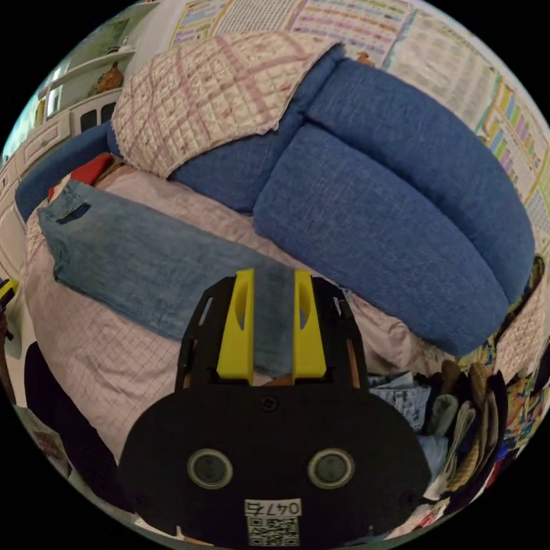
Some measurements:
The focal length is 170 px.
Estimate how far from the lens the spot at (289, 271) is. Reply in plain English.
The spot at (289, 271) appears at a camera distance of 0.494 meters.
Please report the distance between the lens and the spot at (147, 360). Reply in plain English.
The camera sees the spot at (147, 360) at a depth of 0.283 meters.
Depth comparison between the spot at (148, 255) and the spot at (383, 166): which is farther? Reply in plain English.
Out of the spot at (148, 255) and the spot at (383, 166), the one further from the camera is the spot at (148, 255).
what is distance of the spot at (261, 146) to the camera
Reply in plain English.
The distance between the lens and the spot at (261, 146) is 0.404 meters.
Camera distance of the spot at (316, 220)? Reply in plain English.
The distance from the camera to the spot at (316, 220) is 0.395 meters.
